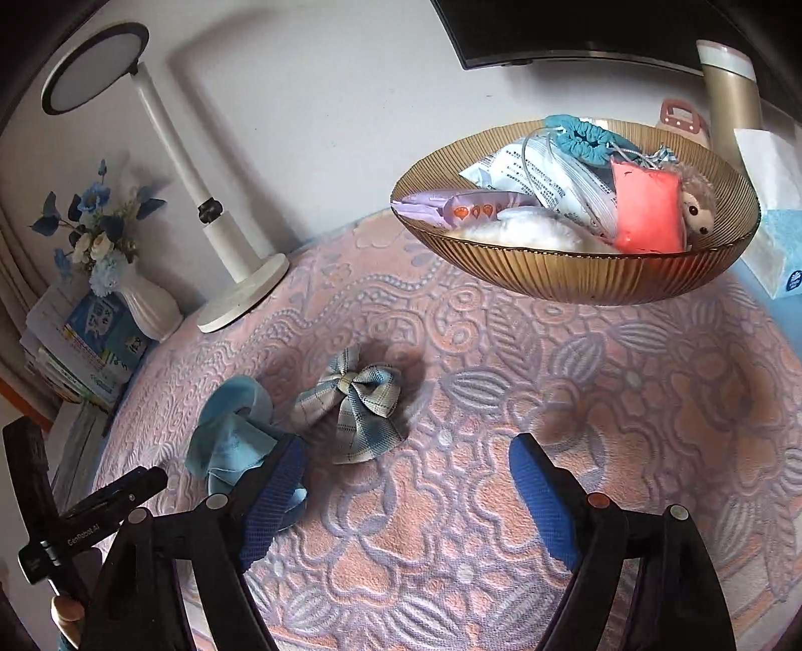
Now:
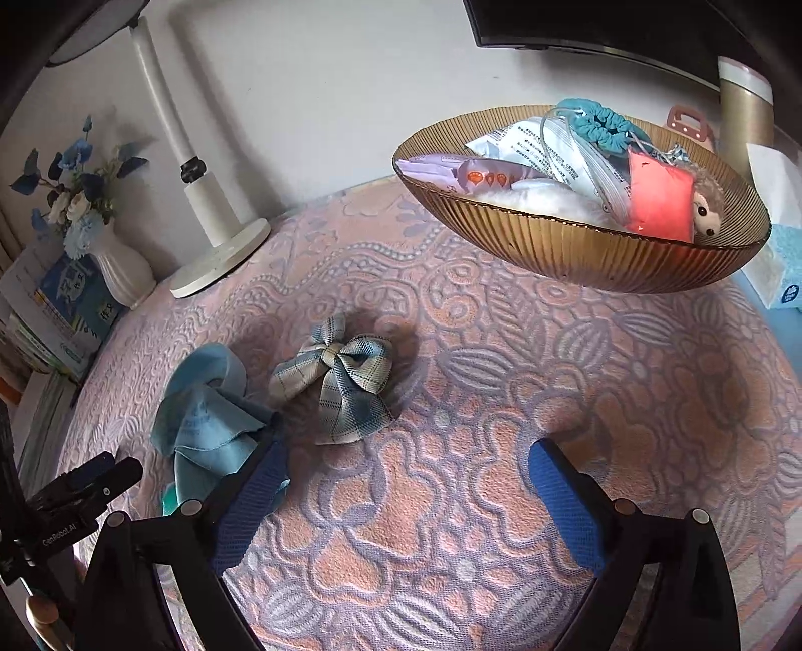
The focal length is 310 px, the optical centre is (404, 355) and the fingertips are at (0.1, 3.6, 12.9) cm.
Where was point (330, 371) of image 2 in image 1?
[346, 399]
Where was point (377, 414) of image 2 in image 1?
[387, 435]
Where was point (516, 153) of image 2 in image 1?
[506, 178]
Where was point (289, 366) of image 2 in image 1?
[310, 395]
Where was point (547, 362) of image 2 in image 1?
[542, 380]
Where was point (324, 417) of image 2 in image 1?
[341, 440]
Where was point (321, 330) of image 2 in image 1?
[337, 361]
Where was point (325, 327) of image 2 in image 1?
[340, 358]
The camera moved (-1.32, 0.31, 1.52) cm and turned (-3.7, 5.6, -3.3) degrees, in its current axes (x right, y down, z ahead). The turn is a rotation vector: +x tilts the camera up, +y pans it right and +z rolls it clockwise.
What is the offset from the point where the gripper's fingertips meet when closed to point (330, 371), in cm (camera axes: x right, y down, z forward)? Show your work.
Same point in image 1: (346, 399)
Lens distortion: small
Without the rotation = (346, 399) rotated by (3.7, -5.6, 3.3) degrees = (313, 375)
Shift in x = 313 - 330 = -17 px
Pixels from centre = 313 - 404 = -91 px
Depth = (focal length * move right - pixels from centre * move ahead) / shift = (310 * (-1.32) - (-91) * 1.52) / (-17) = (-409.2 - (-138.32)) / (-17) = -270.88 / (-17) = 15.9 cm
Right of the camera = (x - centre x) * depth / focal length = (330 - 404) * 15.9 / 310 = -3.8 cm
Down from the camera = (y - centre y) * depth / focal length = (371 - 355) * 15.9 / 310 = 0.8 cm
Offset = (right, down, depth) - fingertips = (-3.8, 0.8, 15.9) - (0.1, 3.6, 12.9) = (-3.9, -2.8, 3.0) cm
Would the fingertips close on that exact spot? no
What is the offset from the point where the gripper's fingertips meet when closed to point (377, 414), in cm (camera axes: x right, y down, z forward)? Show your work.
Same point in image 1: (387, 435)
Lens distortion: small
Without the rotation = (387, 435) rotated by (3.7, -5.6, 3.3) degrees = (353, 413)
Shift in x = 353 - 377 = -24 px
Pixels from centre = 353 - 404 = -51 px
Depth = (focal length * move right - pixels from centre * move ahead) / shift = (310 * (-1.32) - (-51) * 1.52) / (-24) = (-409.2 - (-77.52)) / (-24) = -331.68 / (-24) = 13.8 cm
Right of the camera = (x - centre x) * depth / focal length = (377 - 404) * 13.8 / 310 = -1.2 cm
Down from the camera = (y - centre y) * depth / focal length = (414 - 355) * 13.8 / 310 = 2.6 cm
Offset = (right, down, depth) - fingertips = (-1.2, 2.6, 13.8) - (0.1, 3.6, 12.9) = (-1.3, -1.0, 0.9) cm
Would the fingertips close on that exact spot? maybe
